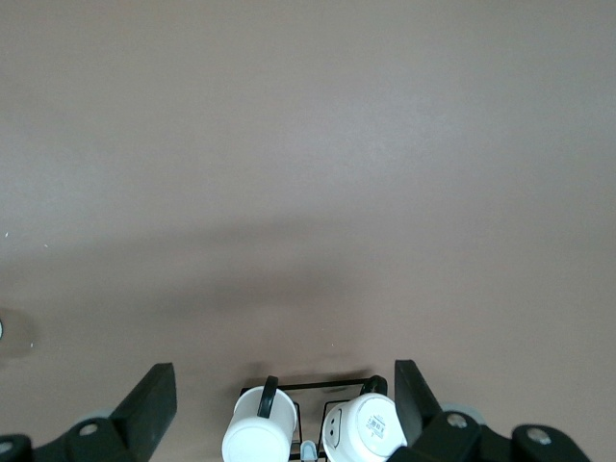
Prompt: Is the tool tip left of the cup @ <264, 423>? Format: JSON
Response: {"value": false}

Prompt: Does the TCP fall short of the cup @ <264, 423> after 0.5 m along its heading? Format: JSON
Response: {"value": false}

